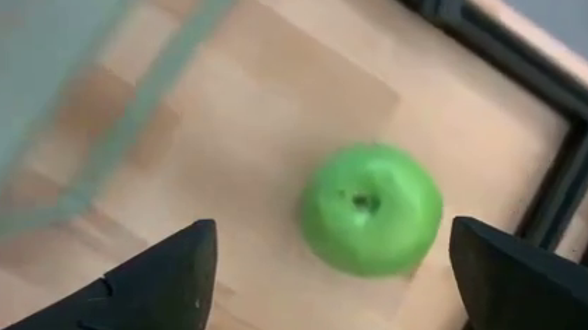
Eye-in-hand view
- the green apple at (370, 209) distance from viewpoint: 22.5 centimetres
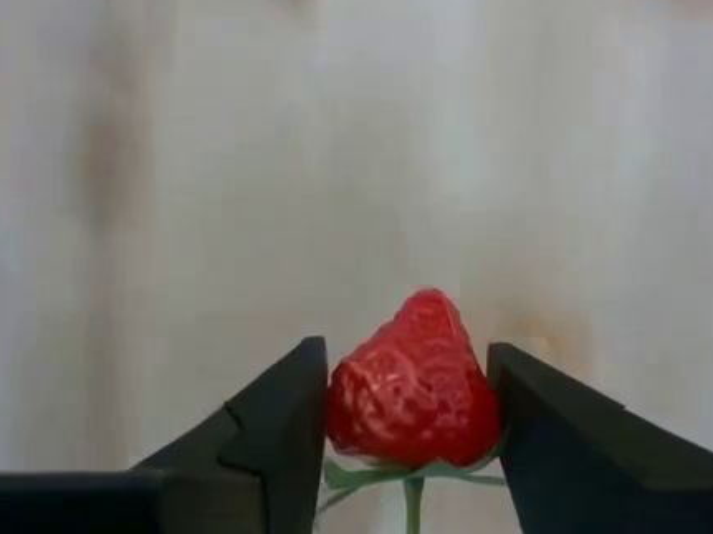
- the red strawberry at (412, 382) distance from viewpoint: 9.1 centimetres
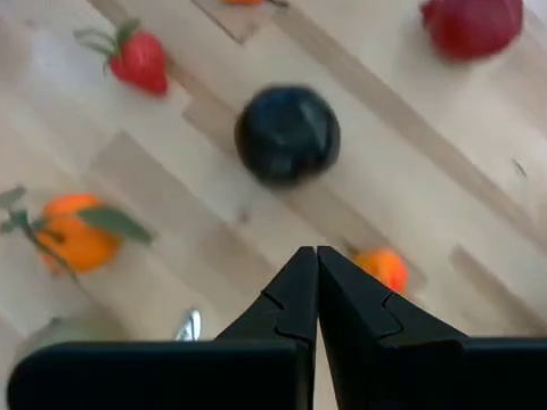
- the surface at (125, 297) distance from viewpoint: 23.1 centimetres
